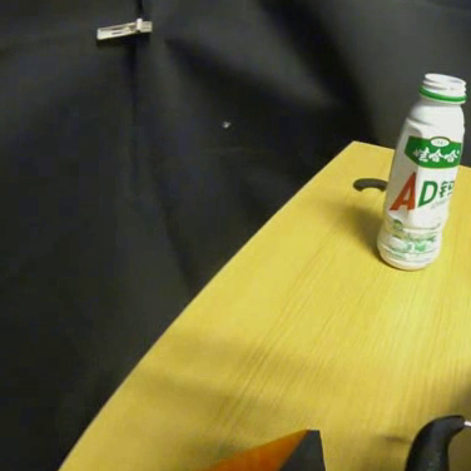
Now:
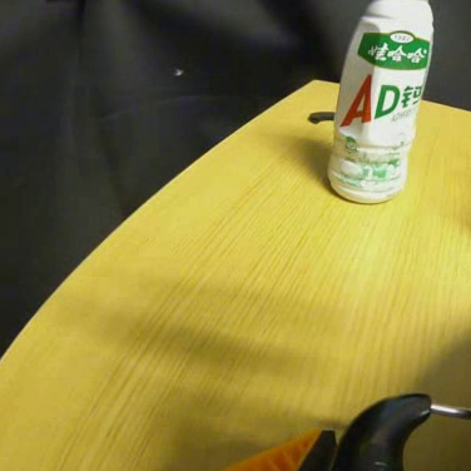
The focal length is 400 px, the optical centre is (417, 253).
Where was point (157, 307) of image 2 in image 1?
[251, 354]
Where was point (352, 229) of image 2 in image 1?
[399, 292]
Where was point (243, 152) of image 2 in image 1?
[302, 219]
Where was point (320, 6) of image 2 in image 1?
[357, 70]
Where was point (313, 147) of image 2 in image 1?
[361, 215]
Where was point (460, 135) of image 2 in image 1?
out of view
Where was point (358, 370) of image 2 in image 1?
[407, 402]
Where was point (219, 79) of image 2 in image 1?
[265, 134]
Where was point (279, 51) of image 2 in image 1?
[322, 111]
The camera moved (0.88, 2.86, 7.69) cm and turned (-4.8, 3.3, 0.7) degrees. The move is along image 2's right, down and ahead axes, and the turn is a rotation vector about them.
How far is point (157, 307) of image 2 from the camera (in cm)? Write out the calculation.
Same point in image 1: (251, 354)
Lens distortion: too large to triangulate
Depth by eye ≈ 18.3 cm
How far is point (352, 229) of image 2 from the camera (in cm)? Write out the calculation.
Same point in image 1: (399, 292)
Lens distortion: too large to triangulate
Depth by eye ≈ 27.7 cm
